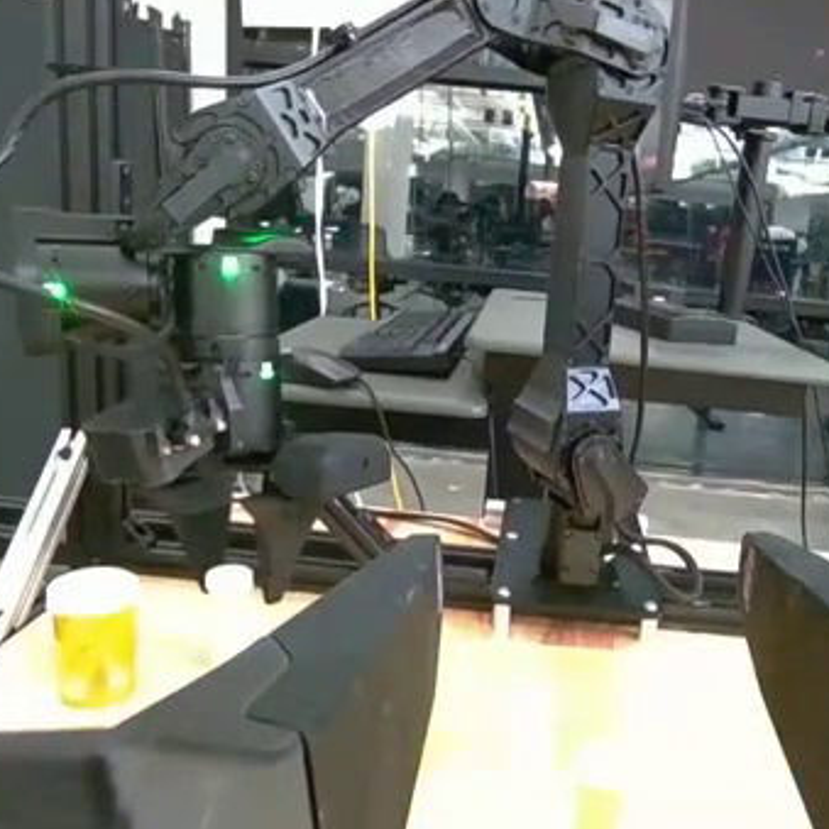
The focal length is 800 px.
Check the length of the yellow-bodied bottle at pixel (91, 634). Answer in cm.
8 cm

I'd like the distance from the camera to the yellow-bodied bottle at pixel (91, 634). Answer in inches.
17 in

